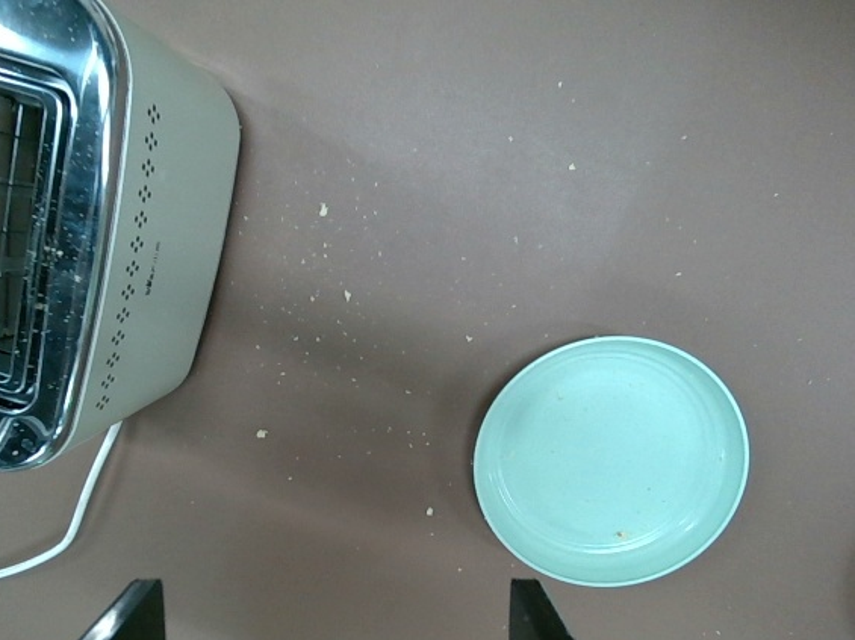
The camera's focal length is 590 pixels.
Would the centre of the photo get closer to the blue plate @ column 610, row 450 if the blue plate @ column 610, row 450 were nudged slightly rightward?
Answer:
no
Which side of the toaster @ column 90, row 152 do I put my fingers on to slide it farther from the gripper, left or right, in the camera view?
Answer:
right
